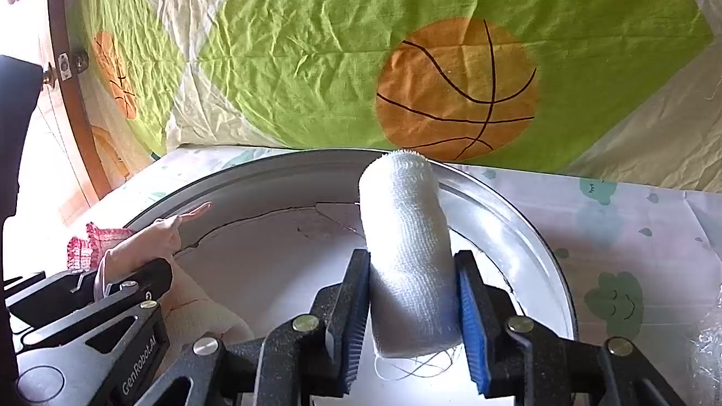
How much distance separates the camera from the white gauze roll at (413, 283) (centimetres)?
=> 10.4 centimeters
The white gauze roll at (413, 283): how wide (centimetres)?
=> 2.8 centimeters
